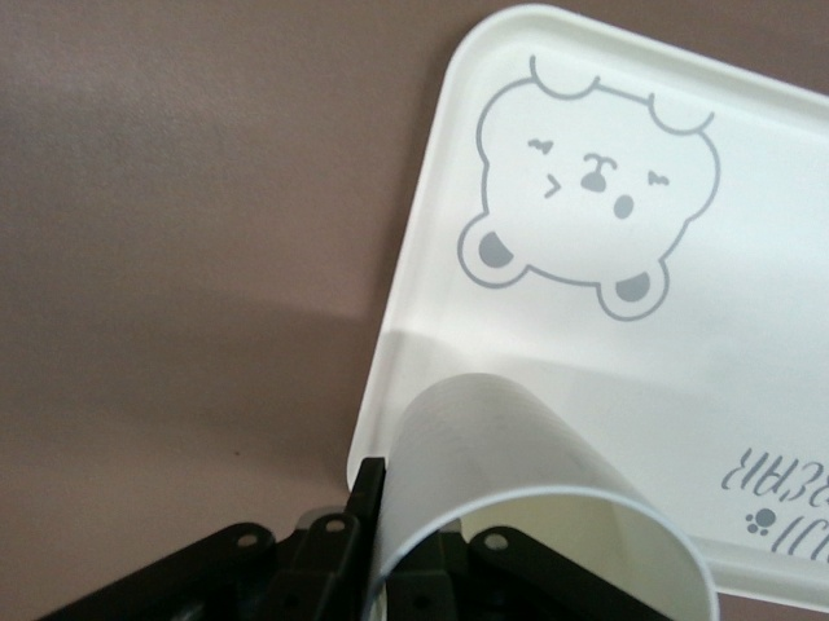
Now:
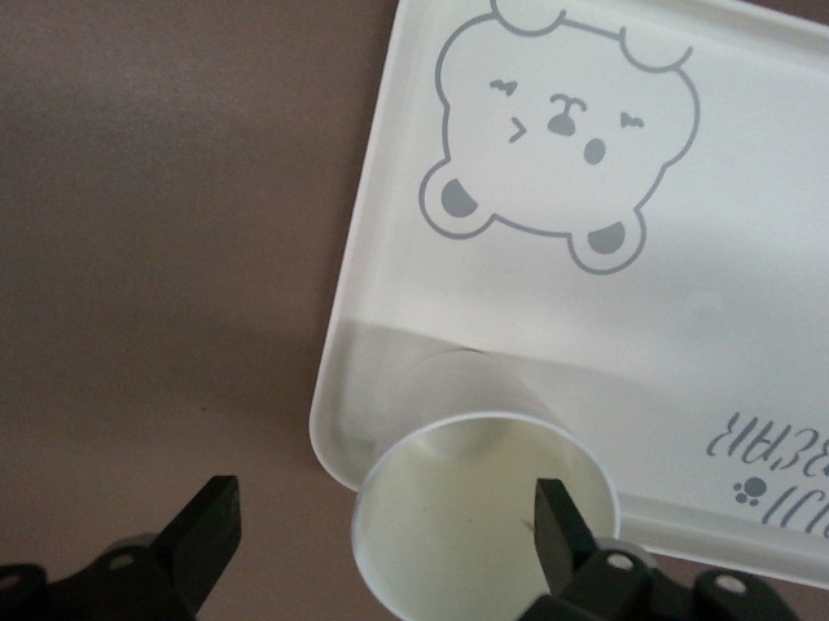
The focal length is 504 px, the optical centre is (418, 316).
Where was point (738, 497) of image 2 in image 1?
[750, 527]
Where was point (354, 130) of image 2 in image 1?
[396, 183]
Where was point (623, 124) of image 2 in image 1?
[650, 182]
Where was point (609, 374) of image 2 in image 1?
[632, 414]
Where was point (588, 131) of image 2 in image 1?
[618, 188]
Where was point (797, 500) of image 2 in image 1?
[803, 529]
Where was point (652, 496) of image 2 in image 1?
hidden
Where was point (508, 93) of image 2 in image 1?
[544, 152]
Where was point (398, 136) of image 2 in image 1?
[439, 191]
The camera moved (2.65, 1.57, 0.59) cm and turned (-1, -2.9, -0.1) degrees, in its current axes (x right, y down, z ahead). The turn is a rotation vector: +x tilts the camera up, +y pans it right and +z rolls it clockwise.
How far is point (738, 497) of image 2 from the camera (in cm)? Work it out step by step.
Match in image 1: (750, 527)
Lens distortion: small
Without the rotation = (750, 527) rotated by (1, 2.9, 0.1) degrees = (785, 525)
Shift in x = 785 - 738 = 47 px
Pixels from centre = 785 - 418 = 367 px
Depth = (focal length * move right - pixels from centre * move ahead) / shift = (504 * 2.65 - 367 * 0.59) / 47 = (1335.6 - 216.53) / 47 = 1119.07 / 47 = 23.8 cm
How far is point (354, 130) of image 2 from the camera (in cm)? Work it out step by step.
Match in image 1: (396, 183)
Lens distortion: small
Without the rotation = (396, 183) rotated by (1, 2.9, 0.1) degrees = (422, 174)
Shift in x = 422 - 354 = 68 px
Pixels from centre = 422 - 418 = 4 px
Depth = (focal length * move right - pixels from centre * move ahead) / shift = (504 * 2.65 - 4 * 0.59) / 68 = (1335.6 - 2.36) / 68 = 1333.24 / 68 = 19.6 cm
